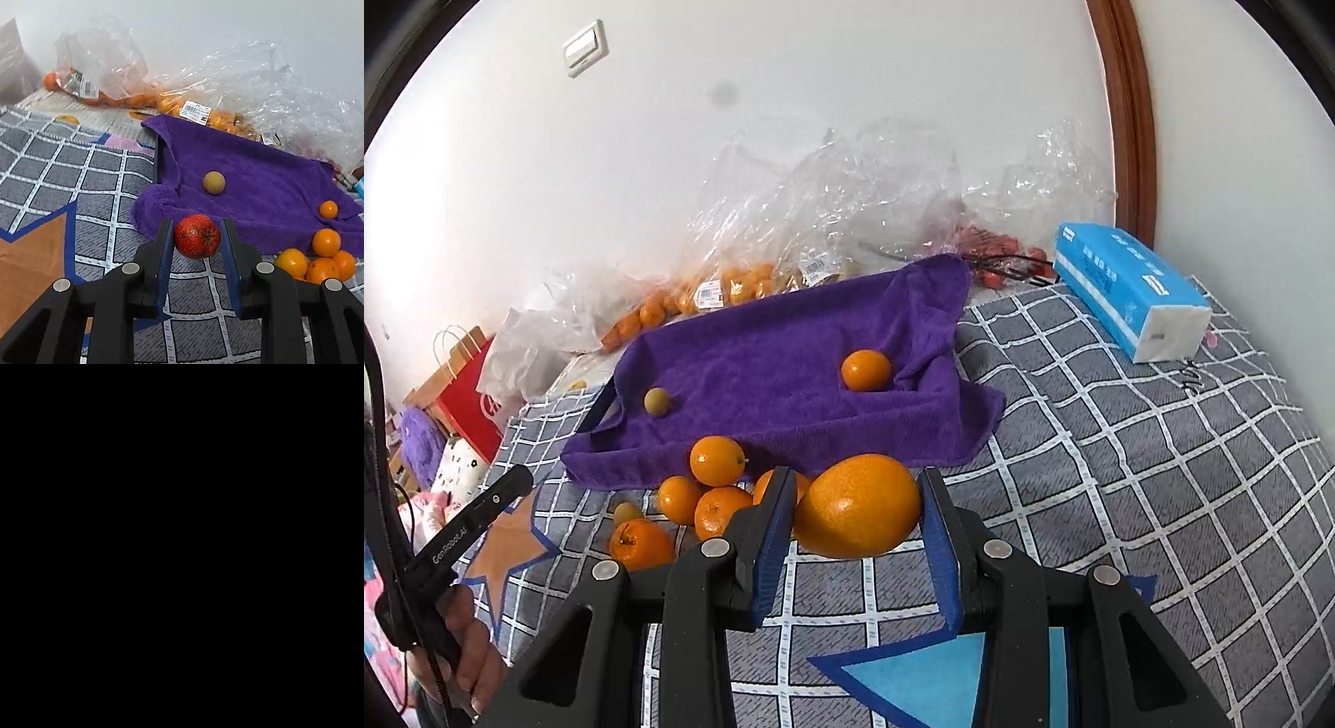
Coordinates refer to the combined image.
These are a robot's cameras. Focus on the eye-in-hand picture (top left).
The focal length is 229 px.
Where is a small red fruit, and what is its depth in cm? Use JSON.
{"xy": [197, 236], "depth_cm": 10.8}
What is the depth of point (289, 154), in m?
0.41
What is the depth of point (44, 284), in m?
0.12
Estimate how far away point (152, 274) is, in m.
0.07
